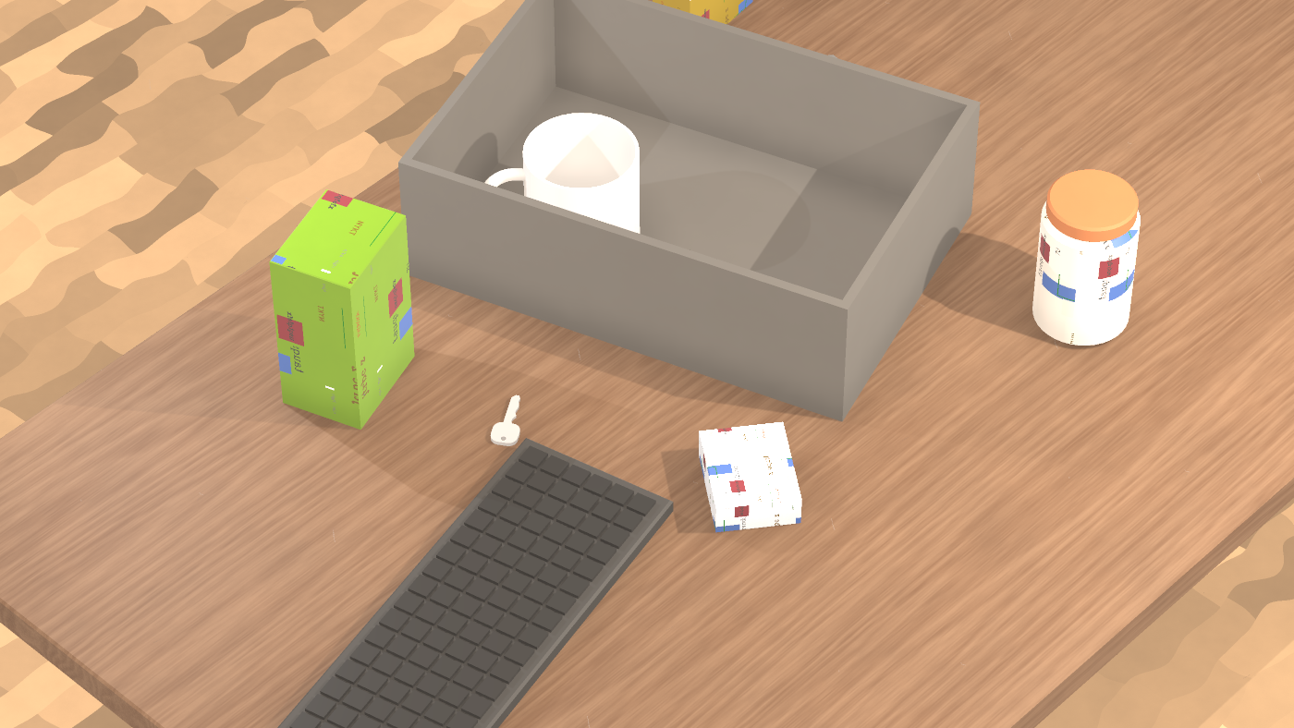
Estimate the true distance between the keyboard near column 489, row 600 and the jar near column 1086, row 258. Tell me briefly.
Just about 1.8 feet.

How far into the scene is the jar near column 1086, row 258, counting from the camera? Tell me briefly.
About 9.8 feet.

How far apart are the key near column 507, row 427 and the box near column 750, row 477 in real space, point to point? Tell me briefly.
~0.7 feet

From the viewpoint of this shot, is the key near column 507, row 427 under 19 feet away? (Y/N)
Y.

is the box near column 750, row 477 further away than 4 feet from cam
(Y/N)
Y.

